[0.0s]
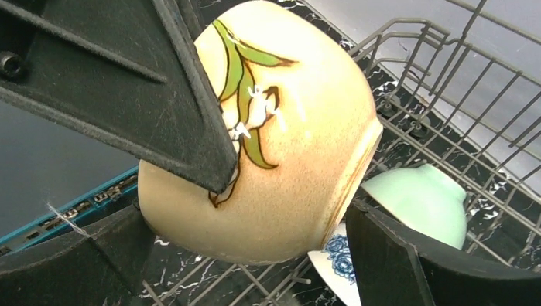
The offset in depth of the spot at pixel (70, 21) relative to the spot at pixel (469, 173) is -38cm.
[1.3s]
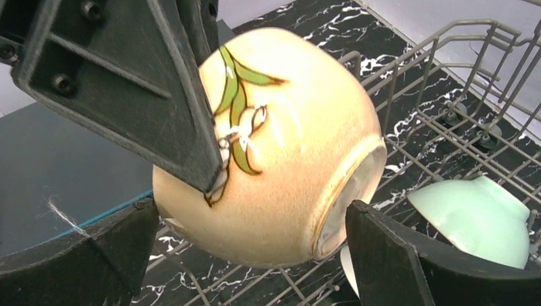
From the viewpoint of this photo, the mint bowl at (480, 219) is 28cm away.
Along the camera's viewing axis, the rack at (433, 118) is 47cm out.
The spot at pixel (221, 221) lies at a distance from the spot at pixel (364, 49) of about 56cm.
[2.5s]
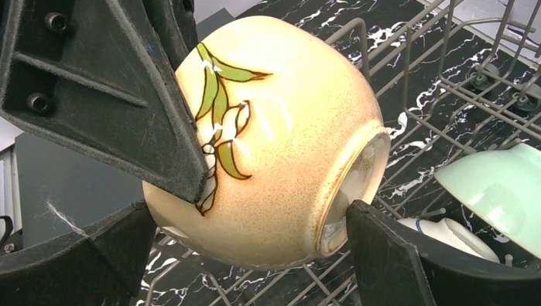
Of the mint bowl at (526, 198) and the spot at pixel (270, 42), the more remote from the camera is the mint bowl at (526, 198).
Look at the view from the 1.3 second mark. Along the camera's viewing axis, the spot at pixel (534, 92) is 40cm out.
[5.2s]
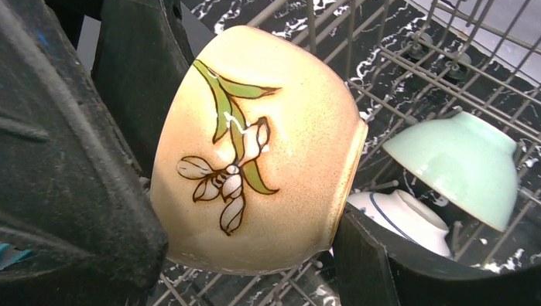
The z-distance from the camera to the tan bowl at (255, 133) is 11cm.
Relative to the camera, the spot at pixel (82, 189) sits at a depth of 7cm.
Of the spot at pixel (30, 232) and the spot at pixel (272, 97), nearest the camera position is the spot at pixel (30, 232).
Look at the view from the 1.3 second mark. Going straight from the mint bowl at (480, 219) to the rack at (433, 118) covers 22cm.
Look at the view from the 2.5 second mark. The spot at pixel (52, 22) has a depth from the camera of 12cm.
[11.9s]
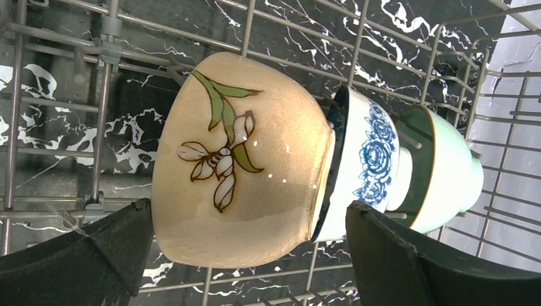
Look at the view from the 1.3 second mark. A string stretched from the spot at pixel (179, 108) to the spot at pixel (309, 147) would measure 5cm.
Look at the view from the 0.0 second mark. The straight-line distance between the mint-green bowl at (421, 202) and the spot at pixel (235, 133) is 26cm.
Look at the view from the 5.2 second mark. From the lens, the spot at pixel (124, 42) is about 12cm away.
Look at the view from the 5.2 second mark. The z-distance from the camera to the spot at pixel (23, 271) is 7cm.
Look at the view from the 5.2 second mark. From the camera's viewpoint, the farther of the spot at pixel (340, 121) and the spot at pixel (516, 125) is the spot at pixel (516, 125).
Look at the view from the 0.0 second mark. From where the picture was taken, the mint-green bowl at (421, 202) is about 31cm away.
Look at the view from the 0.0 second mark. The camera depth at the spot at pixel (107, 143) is 10cm.
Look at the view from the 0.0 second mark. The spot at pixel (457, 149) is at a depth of 50cm.
